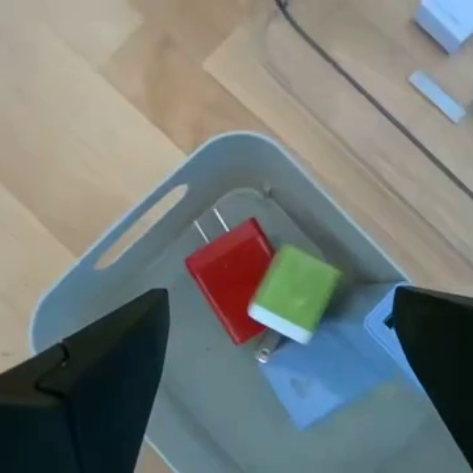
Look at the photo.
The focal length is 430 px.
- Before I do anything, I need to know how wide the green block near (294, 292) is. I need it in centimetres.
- Roughly 3.1 centimetres.
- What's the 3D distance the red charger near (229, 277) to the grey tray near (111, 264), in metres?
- Roughly 0.061 metres.
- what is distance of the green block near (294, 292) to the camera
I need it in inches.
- Roughly 7.7 inches.
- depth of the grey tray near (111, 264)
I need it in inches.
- Roughly 8.2 inches.
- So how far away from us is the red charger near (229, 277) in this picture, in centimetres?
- Roughly 22.8 centimetres.
